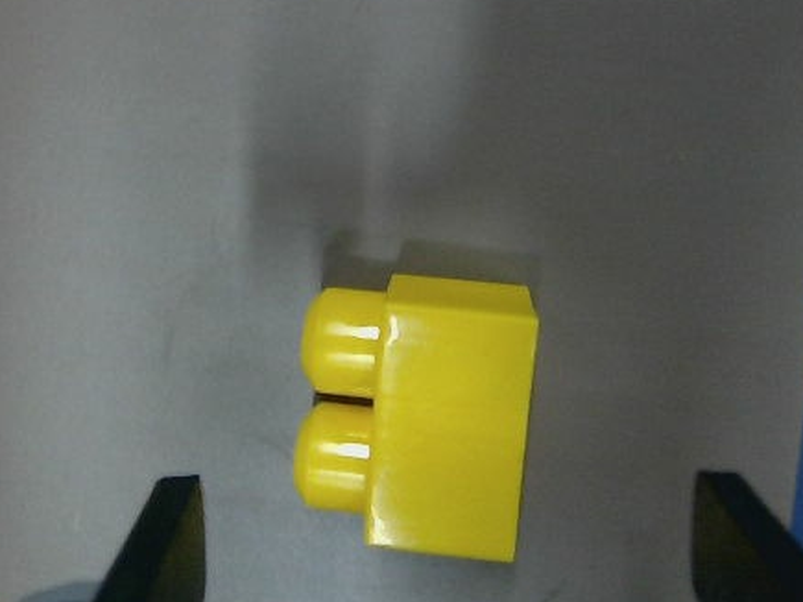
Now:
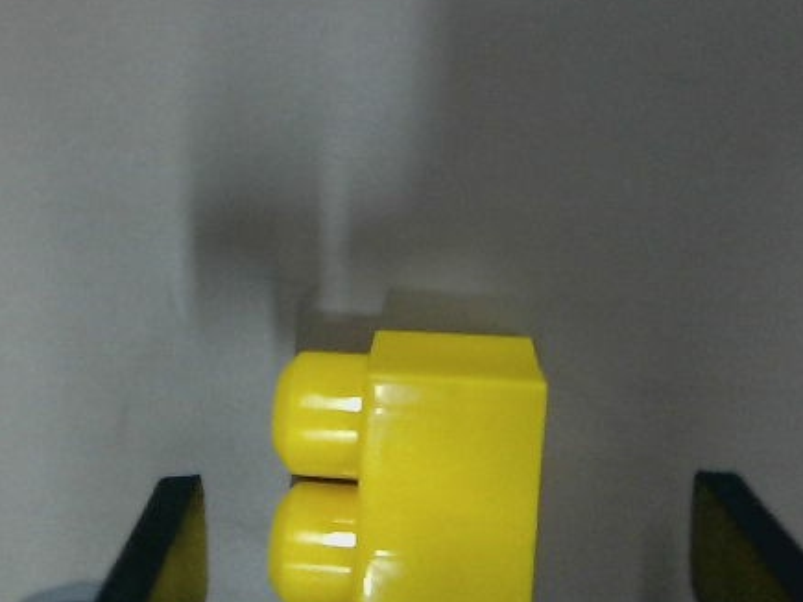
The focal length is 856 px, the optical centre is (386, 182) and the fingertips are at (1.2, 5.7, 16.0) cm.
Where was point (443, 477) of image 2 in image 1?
[446, 397]
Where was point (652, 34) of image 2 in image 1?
[646, 23]
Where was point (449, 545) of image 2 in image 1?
[447, 458]
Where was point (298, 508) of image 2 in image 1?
[320, 421]
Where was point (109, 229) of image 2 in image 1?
[166, 175]
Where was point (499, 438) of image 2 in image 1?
[494, 364]
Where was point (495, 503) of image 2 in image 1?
[490, 420]
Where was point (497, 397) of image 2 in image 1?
[495, 330]
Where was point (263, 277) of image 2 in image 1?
[298, 224]
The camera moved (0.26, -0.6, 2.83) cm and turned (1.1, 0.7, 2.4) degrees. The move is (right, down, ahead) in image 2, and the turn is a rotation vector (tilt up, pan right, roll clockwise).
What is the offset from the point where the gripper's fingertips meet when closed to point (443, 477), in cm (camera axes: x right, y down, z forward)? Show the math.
Match in image 1: (446, 397)
Lens distortion: small
With the camera's turn undone = (446, 397) rotated by (-1.1, -0.7, -2.4) degrees = (445, 412)
Shift in y = 412 − 477 = -65 px
Pixels from centre = 412 − 182 = 230 px
Depth = (focal length × move down − pixels from centre × move ahead) / shift = (856 × (-0.6) − 230 × 2.83) / (-65) = (-513.6 − 650.9) / (-65) = -1164.5 / (-65) = 17.9 cm
Right of the camera = (x − centre x) × depth / focal length = (443 − 386) × 17.9 / 856 = 1.2 cm
Down from the camera = (y − centre y) × depth / focal length = (477 − 182) × 17.9 / 856 = 6.2 cm
Offset = (right, down, depth) − fingertips = (1.2, 6.2, 17.9) − (1.2, 5.7, 16.0) = (0.0, 0.5, 1.9) cm
Is that point where the fingertips would close? no
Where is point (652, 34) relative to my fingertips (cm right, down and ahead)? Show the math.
Match in image 1: (646, 23)
Lens distortion: small
With the camera's turn undone = (646, 23) rotated by (-1.1, -0.7, -2.4) degrees = (627, 30)
Shift in x = 627 − 652 = -25 px
Pixels from centre = 627 − 386 = 241 px
Depth = (focal length × move right − pixels from centre × move ahead) / shift = (856 × 0.26 − 241 × 2.83) / (-25) = (222.56 − 682.03) / (-25) = -459.47 / (-25) = 18.4 cm
Right of the camera = (x − centre x) × depth / focal length = (652 − 386) × 18.4 / 856 = 5.7 cm
Down from the camera = (y − centre y) × depth / focal length = (34 − 182) × 18.4 / 856 = -3.2 cm
Offset = (right, down, depth) − fingertips = (5.7, -3.2, 18.4) − (1.2, 5.7, 16.0) = (4.5, -8.9, 2.4) cm
Is that point where the fingertips would close? no
